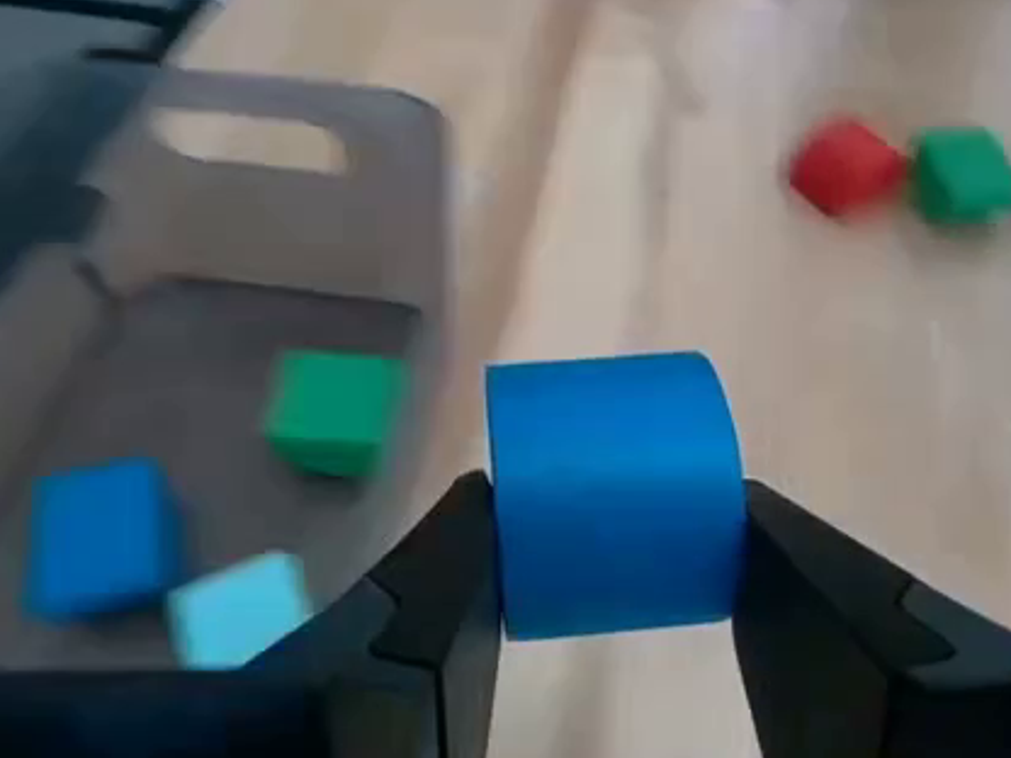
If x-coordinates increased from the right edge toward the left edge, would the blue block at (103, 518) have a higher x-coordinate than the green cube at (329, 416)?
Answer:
Yes
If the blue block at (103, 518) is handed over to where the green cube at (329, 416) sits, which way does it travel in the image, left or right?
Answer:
Right
